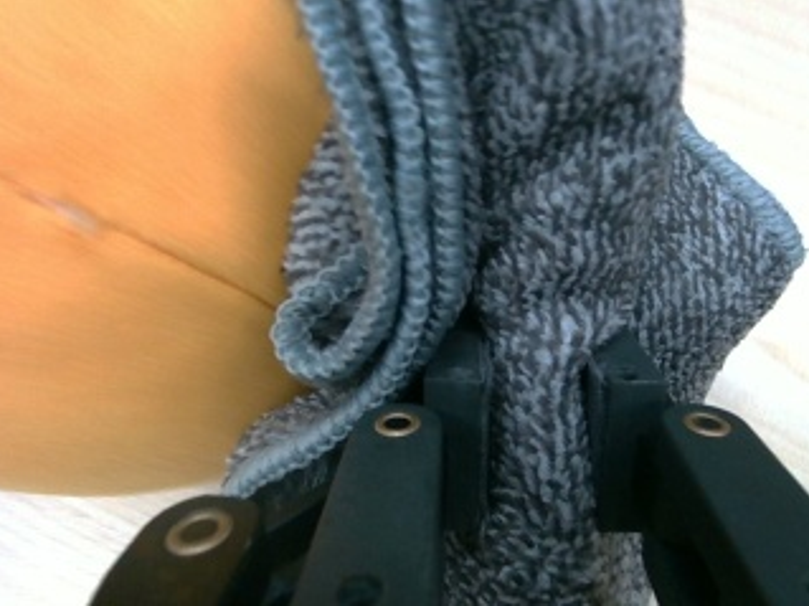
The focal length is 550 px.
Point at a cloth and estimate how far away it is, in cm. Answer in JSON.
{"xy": [620, 234], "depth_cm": 8.2}
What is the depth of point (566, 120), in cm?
7.4
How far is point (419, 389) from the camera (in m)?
0.085
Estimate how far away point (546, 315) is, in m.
0.081
